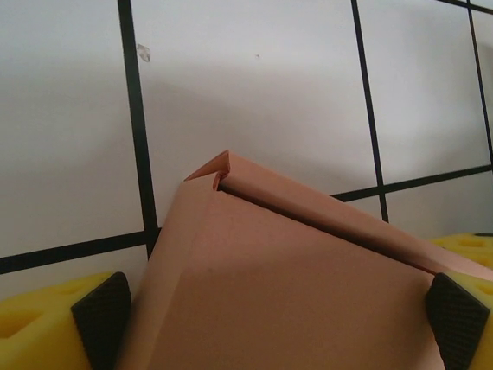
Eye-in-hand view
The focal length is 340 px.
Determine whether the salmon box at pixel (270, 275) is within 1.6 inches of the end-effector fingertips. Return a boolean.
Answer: True
